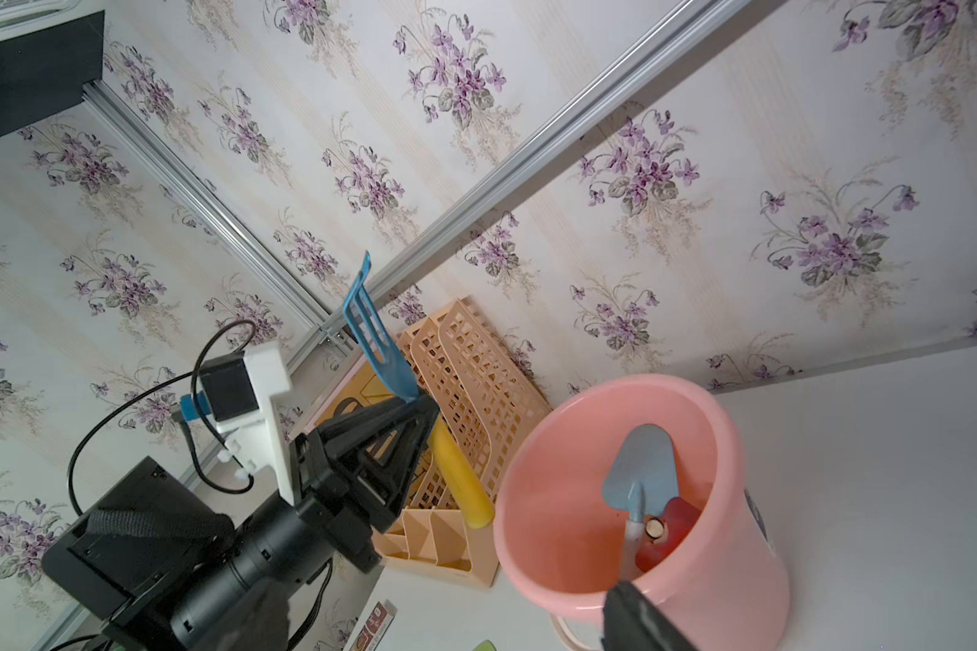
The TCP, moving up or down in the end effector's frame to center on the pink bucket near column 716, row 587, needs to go 16.7 cm down.
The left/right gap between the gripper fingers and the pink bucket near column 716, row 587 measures 19.1 cm right.
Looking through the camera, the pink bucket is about 28.5 cm away.
